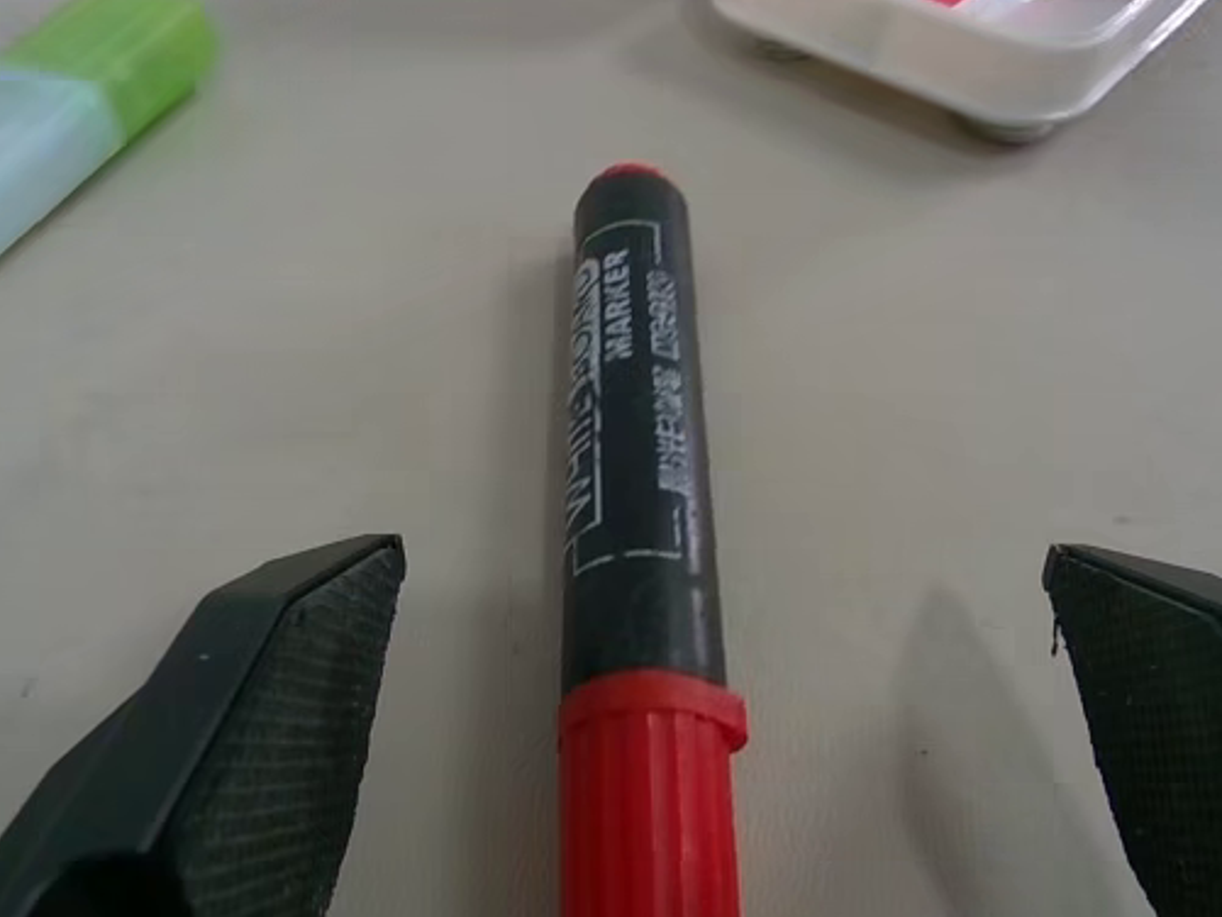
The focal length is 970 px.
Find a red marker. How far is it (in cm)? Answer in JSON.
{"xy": [650, 715], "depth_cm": 9.6}
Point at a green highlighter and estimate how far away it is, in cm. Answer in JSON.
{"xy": [37, 118], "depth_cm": 16.5}
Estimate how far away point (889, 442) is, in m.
0.138
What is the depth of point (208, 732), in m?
0.062
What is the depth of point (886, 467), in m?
0.135
